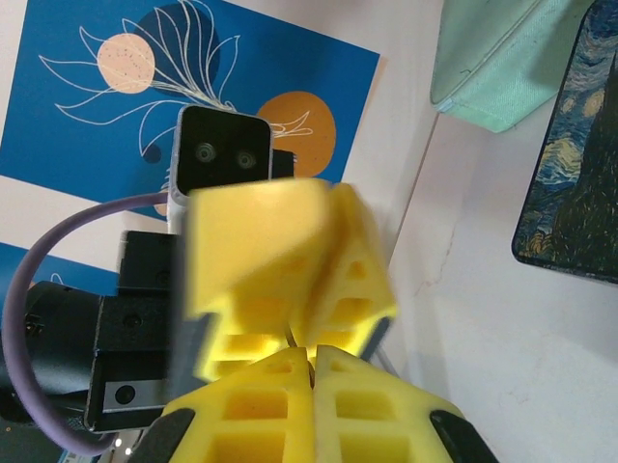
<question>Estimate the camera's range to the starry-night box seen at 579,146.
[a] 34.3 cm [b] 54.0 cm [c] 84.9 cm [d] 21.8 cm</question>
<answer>[d]</answer>
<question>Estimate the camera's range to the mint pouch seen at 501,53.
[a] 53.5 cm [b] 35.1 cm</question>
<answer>[b]</answer>
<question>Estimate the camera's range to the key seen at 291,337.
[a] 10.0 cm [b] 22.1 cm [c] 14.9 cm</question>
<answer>[a]</answer>
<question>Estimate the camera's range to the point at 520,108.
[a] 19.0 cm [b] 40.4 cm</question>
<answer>[b]</answer>
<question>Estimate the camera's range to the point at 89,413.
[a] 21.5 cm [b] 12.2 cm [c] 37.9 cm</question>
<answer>[b]</answer>
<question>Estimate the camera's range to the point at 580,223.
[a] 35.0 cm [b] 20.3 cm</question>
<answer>[b]</answer>
